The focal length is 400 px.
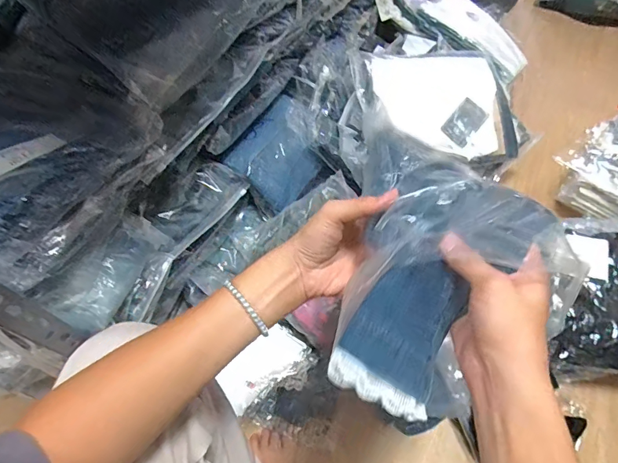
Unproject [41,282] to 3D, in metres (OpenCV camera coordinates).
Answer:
(-0.285, 0.055, 0.432)

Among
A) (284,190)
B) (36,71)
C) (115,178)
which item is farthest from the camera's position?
(284,190)

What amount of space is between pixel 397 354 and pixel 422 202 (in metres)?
0.120

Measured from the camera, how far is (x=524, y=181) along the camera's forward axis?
100.5 centimetres

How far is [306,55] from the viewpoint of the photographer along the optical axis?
29.56 inches

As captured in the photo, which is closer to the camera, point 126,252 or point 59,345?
point 59,345

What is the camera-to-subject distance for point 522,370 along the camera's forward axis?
26.1 cm

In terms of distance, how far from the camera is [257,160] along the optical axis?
67.6 centimetres

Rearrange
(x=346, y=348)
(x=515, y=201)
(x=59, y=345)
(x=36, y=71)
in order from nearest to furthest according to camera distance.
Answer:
(x=346, y=348) → (x=515, y=201) → (x=59, y=345) → (x=36, y=71)

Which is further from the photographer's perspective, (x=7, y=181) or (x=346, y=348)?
(x=7, y=181)

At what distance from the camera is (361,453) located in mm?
717

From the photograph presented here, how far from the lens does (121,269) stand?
50.1cm

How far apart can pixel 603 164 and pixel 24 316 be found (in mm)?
983

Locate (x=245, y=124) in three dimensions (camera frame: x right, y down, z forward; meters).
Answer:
(-0.106, -0.178, 0.673)

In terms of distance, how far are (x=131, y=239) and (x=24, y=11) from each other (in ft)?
1.169

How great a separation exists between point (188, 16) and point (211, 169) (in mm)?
212

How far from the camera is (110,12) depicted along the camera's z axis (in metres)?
0.508

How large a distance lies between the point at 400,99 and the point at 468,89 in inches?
5.91

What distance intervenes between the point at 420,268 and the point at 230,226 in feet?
1.459

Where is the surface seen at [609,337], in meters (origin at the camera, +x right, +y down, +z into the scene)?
(0.508, 0.179, 0.685)

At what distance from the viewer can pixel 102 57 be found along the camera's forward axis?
522 mm

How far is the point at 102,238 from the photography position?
1.585 ft

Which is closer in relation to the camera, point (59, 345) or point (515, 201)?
point (515, 201)
